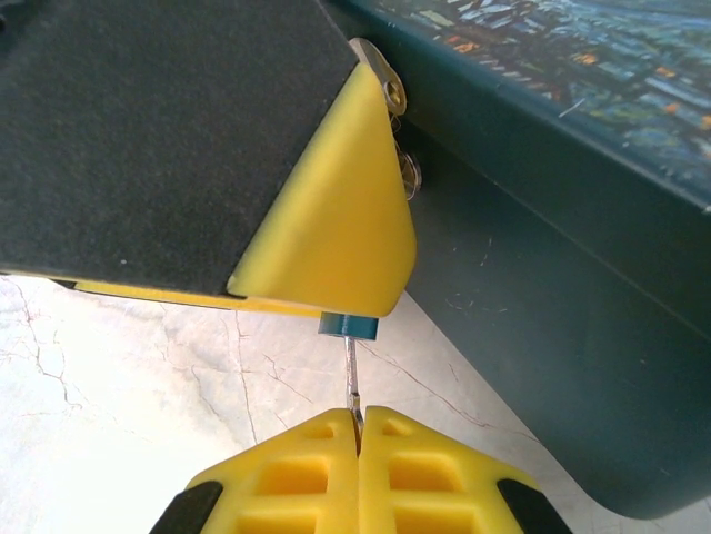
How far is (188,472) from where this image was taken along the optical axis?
14.9cm

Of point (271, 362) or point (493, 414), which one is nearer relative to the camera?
point (493, 414)

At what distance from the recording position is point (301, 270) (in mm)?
56

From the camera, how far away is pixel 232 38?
0.049 m

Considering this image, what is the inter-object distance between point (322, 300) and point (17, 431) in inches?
7.04

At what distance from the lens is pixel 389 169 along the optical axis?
6.5 cm

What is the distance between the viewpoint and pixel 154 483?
149 mm

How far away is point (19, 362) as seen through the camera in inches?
7.44

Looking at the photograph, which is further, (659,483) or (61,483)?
(61,483)

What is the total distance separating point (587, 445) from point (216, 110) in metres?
0.101

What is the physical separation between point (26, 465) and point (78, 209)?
17.2cm

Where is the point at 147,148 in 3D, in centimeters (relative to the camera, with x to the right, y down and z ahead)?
(-2.2, -1.3, 4.6)

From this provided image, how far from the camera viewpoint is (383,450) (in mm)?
73

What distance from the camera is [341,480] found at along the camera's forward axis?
0.064m

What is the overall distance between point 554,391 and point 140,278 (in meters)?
0.088

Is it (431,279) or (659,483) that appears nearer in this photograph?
(659,483)

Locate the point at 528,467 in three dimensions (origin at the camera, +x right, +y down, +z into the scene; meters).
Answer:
(0.052, 0.058, 0.127)

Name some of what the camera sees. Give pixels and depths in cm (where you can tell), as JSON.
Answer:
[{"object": "painted tin", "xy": [578, 278], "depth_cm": 7.1}, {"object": "small blue padlock", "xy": [348, 325], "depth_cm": 8.5}, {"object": "table", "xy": [134, 378], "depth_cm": 17.2}, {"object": "thin grey key", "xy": [352, 385]}]
